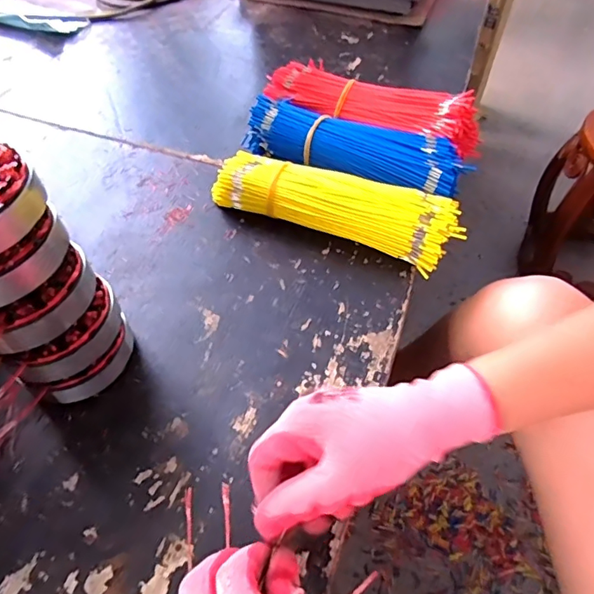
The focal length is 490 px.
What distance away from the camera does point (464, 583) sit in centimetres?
81.4

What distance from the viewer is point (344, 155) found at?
20.34 inches

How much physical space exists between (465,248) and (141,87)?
805mm

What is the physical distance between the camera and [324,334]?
43.9 centimetres

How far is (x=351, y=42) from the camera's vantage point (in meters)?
0.75

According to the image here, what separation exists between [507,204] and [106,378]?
1.16m

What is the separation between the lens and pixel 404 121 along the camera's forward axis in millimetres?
552

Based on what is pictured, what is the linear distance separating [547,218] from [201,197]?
0.92m

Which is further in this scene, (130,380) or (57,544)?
(130,380)

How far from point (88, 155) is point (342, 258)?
13.14 inches

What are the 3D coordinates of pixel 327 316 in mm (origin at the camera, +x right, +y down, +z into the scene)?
(28, 16, 451)

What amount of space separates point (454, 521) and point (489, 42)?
1.15 meters

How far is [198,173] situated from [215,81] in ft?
0.69

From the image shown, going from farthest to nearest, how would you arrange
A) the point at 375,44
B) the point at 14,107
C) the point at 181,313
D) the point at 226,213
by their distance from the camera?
the point at 375,44 → the point at 14,107 → the point at 226,213 → the point at 181,313

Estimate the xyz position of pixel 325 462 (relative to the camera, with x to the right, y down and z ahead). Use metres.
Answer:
(0.016, 0.092, 0.286)

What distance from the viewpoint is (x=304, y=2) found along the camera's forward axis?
0.80 meters

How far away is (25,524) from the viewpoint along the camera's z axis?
0.36 m

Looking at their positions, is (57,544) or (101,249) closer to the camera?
(57,544)

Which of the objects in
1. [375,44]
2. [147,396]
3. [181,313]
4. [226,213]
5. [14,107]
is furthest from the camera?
[375,44]

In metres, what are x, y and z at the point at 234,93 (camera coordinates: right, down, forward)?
(-0.087, -0.285, 0.672)

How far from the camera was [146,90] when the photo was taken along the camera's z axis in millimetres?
667

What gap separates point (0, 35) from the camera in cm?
75.0

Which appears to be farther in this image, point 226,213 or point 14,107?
point 14,107
